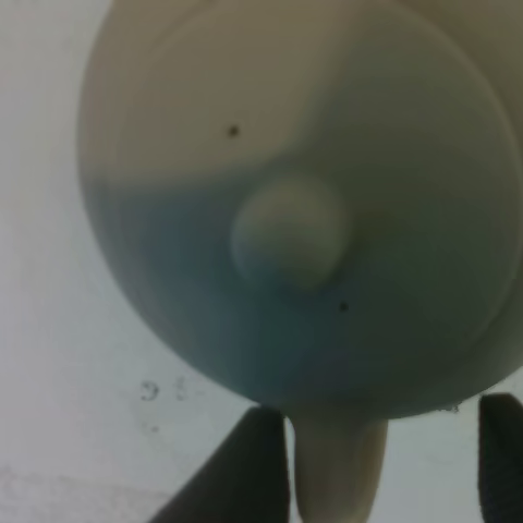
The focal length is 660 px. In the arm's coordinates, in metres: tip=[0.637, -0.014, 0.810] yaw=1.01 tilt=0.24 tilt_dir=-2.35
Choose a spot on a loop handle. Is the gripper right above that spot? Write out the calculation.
Loop handle: pixel (338, 467)
Spot straight below the gripper: (364, 427)
Error right in the image ≈ -0.002 m
Error up in the image ≈ 0.000 m
Image right, in the arm's axes = (cos(yaw), sin(yaw)) = (cos(1.01), sin(1.01)) = (0.532, 0.847)
Image up, in the arm's axes = (-sin(yaw), cos(yaw)) = (-0.847, 0.532)
Move = error right * image right + error up * image up = -0.002 * (0.532, 0.847) + 0.000 * (-0.847, 0.532) = (-0.001, -0.002) m
Goal = tip + move = (0.637, -0.014) + (-0.001, -0.002) = (0.636, -0.016) m
Distance to move = sqrt((-0.001)^2 + (-0.002)^2) = 0.002 m
Lined up (within 0.02 m)? 0.002 < 0.02, so yes
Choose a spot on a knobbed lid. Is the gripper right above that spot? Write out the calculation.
Knobbed lid: pixel (289, 235)
Spot straight below the gripper: (364, 427)
Error right in the image ≈ -0.007 m
Error up in the image ≈ 0.043 m
Image right, in the arm's axes = (cos(yaw), sin(yaw)) = (cos(1.01), sin(1.01)) = (0.532, 0.847)
Image up, in the arm's axes = (-sin(yaw), cos(yaw)) = (-0.847, 0.532)
Move = error right * image right + error up * image up = -0.007 * (0.532, 0.847) + 0.043 * (-0.847, 0.532) = (-0.040, 0.017) m
Goal = tip + move = (0.637, -0.014) + (-0.040, 0.017) = (0.597, 0.003) m
Distance to move = sqrt((-0.040)^2 + 0.017^2) = 0.043 m
Lined up (within 0.02 m)? 0.043 >= 0.02, so no
